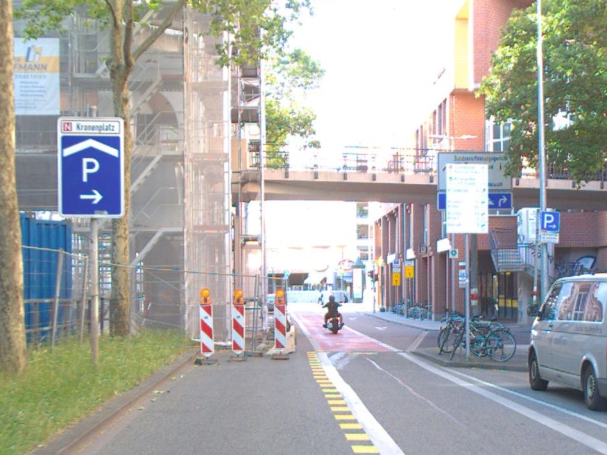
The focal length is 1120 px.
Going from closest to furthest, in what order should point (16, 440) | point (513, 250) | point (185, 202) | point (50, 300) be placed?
point (16, 440)
point (50, 300)
point (185, 202)
point (513, 250)

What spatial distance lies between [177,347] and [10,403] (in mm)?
15871

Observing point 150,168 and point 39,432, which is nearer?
point 39,432

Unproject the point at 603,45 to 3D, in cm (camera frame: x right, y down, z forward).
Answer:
(766, -442, 2855)

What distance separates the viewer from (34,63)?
31.7 m

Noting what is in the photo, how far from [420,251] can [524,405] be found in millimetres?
52521

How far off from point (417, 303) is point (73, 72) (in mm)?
43113

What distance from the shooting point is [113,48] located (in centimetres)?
2734

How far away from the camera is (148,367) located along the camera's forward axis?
64.2 ft

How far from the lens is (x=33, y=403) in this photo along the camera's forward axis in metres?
11.1

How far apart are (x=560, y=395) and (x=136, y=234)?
58.7 feet

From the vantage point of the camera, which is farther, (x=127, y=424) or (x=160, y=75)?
(x=160, y=75)

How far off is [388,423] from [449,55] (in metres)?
45.5

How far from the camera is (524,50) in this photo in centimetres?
2759

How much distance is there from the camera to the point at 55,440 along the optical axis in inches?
426

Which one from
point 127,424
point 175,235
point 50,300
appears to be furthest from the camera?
point 175,235

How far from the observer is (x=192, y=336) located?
30.7m

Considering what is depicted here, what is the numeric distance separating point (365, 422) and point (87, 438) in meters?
3.67

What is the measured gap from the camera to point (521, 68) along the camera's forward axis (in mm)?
30139

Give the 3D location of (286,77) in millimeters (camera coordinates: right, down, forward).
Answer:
(-864, -7593, 60068)

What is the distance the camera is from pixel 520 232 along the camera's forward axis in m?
53.6

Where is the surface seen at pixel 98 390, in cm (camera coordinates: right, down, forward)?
(-266, 203, 1461)

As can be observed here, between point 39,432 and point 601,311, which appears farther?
point 601,311
